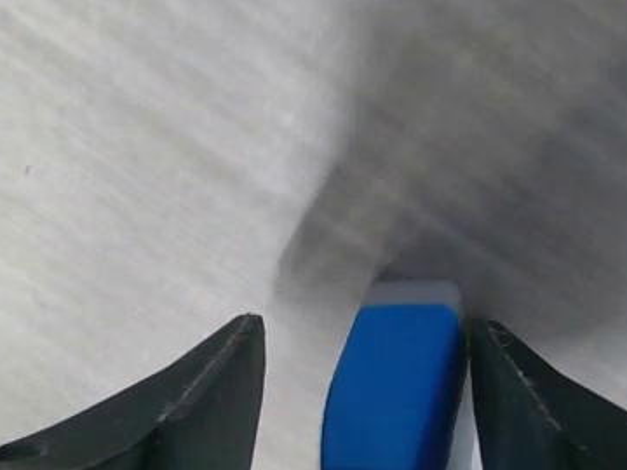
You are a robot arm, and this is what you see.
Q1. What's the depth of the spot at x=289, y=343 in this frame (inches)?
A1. The spot at x=289, y=343 sits about 7 in away.

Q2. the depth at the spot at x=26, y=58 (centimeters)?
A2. Its depth is about 15 cm.

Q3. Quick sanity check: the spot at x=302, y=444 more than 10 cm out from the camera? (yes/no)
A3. yes

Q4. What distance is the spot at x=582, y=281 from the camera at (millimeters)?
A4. It's about 136 mm away.

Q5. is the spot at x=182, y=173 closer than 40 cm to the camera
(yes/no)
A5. yes

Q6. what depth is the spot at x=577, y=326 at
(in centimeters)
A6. Close to 14 cm.

